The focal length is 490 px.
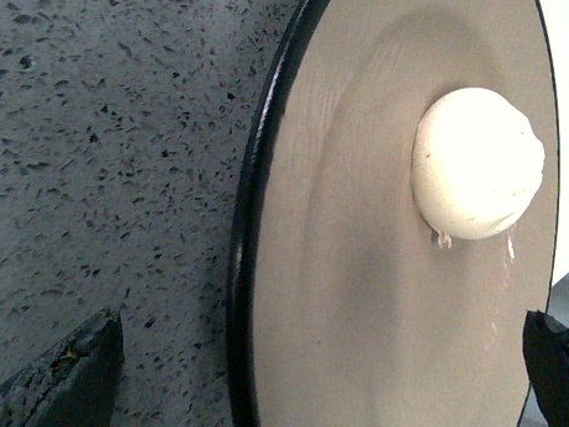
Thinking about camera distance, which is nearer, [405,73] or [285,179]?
[285,179]

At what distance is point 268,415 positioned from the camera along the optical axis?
0.320ft

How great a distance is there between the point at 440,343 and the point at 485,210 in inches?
3.01

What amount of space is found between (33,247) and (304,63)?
7.2 cm

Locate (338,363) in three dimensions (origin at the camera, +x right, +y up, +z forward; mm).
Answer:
(18, -50, 164)

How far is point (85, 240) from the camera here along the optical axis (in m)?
0.117

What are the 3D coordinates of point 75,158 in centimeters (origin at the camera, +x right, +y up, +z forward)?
(-4.9, 1.3, 11.4)

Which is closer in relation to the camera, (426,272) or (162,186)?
(162,186)

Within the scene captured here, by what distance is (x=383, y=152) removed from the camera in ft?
0.590

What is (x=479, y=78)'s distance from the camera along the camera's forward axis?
0.204 meters

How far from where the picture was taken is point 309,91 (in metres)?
0.103

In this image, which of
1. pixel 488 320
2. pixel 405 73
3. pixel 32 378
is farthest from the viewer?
pixel 488 320

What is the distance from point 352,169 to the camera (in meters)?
0.168

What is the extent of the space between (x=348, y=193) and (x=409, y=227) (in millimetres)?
46

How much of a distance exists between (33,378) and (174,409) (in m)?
0.072

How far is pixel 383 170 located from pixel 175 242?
0.276ft

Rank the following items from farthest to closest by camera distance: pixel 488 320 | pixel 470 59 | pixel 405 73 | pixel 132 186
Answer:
pixel 488 320 > pixel 470 59 > pixel 405 73 > pixel 132 186

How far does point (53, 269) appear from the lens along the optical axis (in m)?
0.112

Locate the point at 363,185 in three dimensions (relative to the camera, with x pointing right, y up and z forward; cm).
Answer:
(2.8, 1.0, 17.4)

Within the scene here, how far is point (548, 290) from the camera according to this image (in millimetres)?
256

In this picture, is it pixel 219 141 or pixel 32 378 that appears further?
pixel 219 141

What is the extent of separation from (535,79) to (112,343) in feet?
0.698

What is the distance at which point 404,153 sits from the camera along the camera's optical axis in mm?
189
